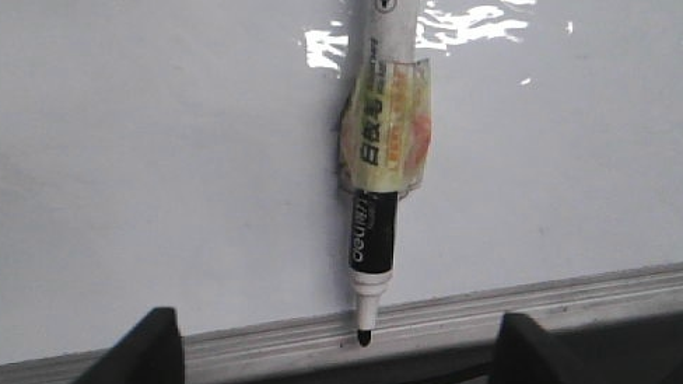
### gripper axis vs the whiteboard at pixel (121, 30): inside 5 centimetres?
Nope.

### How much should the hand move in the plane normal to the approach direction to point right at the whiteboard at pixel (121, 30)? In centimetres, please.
The gripper should go 6.5 centimetres to the left and 3.5 centimetres up.

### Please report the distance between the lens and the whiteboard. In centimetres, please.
About 21.4 centimetres from the camera.

